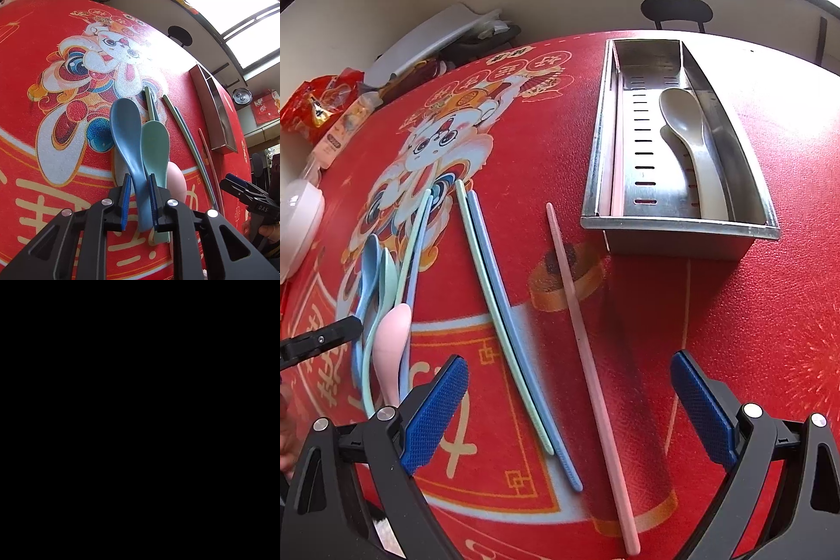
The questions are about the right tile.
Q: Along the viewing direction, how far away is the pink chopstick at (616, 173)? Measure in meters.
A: 0.168 m
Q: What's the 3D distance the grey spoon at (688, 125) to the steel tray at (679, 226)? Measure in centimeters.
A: 12.0 cm
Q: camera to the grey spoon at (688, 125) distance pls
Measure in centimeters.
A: 16.2 cm
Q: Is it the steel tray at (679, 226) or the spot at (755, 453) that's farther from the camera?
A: the steel tray at (679, 226)
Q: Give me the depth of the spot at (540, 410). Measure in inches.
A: 5.1 in
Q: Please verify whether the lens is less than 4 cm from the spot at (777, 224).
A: no
